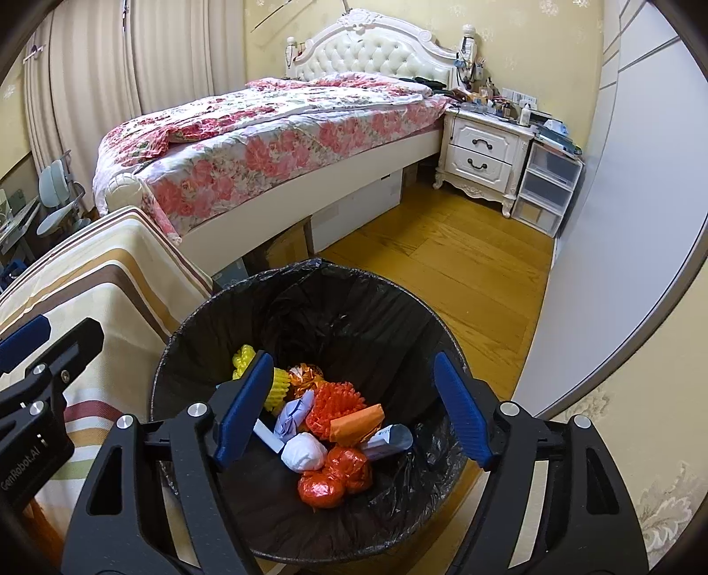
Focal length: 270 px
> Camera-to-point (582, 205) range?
Depth: 93.2 cm.
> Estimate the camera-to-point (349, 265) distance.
Around 113.1 cm.
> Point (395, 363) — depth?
25.1 cm or so.
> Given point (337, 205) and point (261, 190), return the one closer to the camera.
Point (261, 190) sits closer.
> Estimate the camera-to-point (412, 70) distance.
Estimated at 149.7 cm.
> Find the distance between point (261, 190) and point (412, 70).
I'd say 165.0 cm.
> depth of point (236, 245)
Estimated at 76.7 cm.
